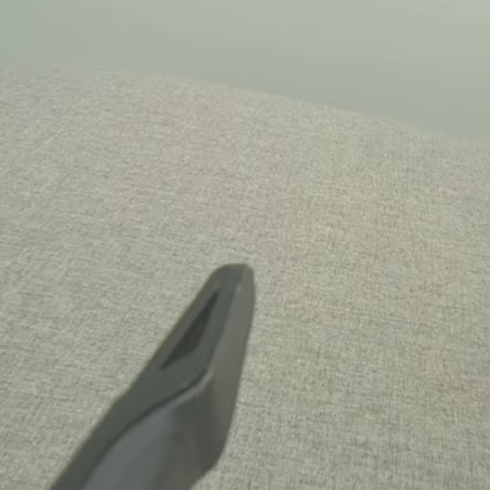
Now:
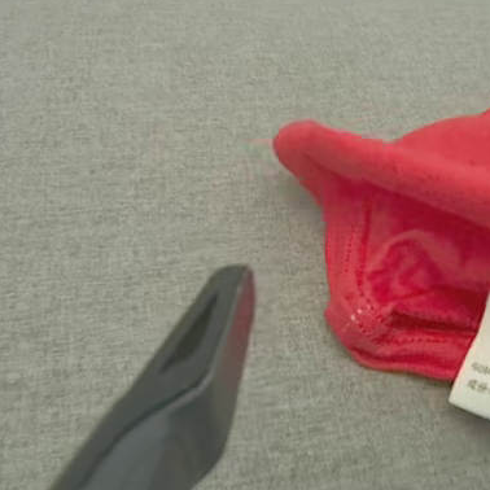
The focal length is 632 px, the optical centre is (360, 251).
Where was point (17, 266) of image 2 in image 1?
[358, 354]
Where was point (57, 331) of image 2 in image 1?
[388, 414]
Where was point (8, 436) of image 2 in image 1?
[355, 486]
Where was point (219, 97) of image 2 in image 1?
out of view
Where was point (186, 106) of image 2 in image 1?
[476, 252]
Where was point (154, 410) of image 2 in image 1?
on the gripper
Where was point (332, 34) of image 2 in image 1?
out of view
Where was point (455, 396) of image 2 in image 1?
out of view
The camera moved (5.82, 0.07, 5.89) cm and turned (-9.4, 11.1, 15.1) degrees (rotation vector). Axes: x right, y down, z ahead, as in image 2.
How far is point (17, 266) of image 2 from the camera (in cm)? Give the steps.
In image 1: (358, 354)
Lens distortion: small
Corrected for the turn = (358, 354) rotated by (9.4, -11.1, -15.1) degrees = (250, 264)
Parallax in x = 250 − 17 = 233 px
Pixels from centre = 250 − 360 = -110 px
Depth = (focal length × move right − pixels from centre × move ahead) ÷ parallax = (632 × 5.82 − (-110) × 5.89) ÷ 233 = (3678.24 − (-647.9)) ÷ 233 = 4326.14 ÷ 233 = 18.6 cm
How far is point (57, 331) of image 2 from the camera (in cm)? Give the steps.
In image 1: (388, 414)
Lens distortion: small
Corrected for the turn = (388, 414) rotated by (9.4, -11.1, -15.1) degrees = (294, 312)
Parallax in x = 294 − 57 = 237 px
Pixels from centre = 294 − 360 = -66 px
Depth = (focal length × move right − pixels from centre × move ahead) ÷ parallax = (632 × 5.82 − (-66) × 5.89) ÷ 237 = (3678.24 − (-388.74)) ÷ 237 = 4066.98 ÷ 237 = 17.2 cm
